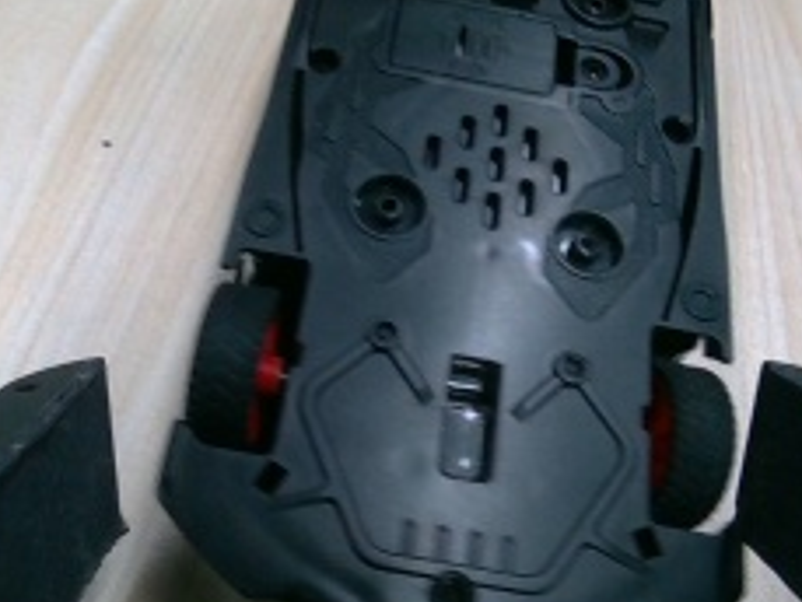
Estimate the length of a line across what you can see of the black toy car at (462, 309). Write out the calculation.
Actual span ≈ 6.1 cm
Endpoints: (211, 309), (726, 309)
Span in pixels = 726 − 211 = 515 px
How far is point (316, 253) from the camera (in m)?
0.089
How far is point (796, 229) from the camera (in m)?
0.144
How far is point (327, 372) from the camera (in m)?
0.083
